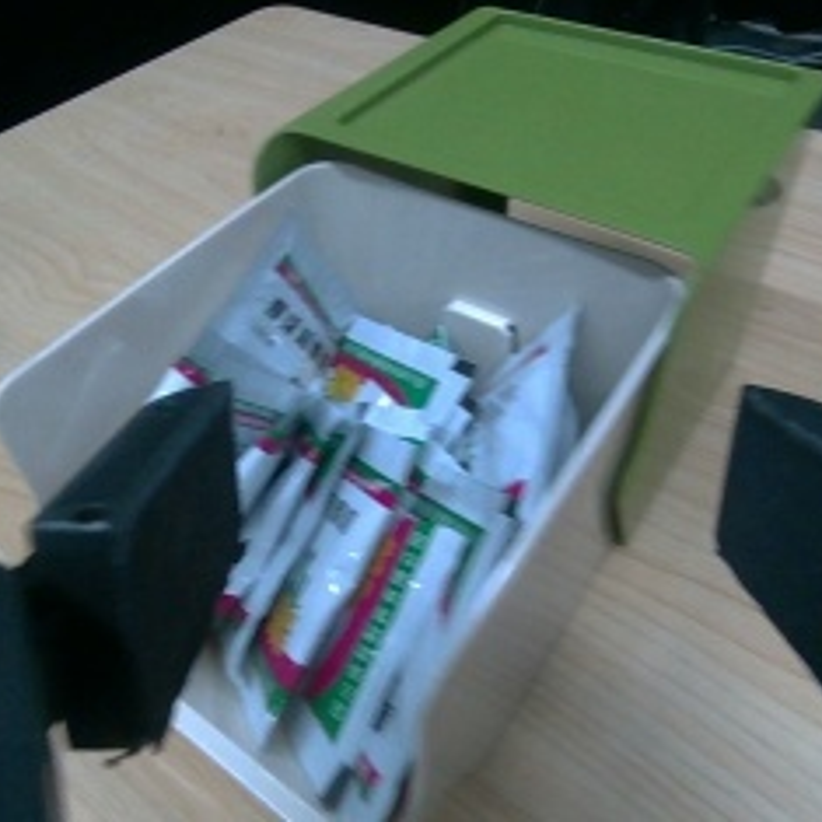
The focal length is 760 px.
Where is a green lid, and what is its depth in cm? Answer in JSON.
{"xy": [624, 131], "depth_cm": 24.0}
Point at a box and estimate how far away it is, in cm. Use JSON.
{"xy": [424, 250], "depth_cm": 25.2}
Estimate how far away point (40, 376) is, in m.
0.199
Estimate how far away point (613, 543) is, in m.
0.277
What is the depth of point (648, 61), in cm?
27.9
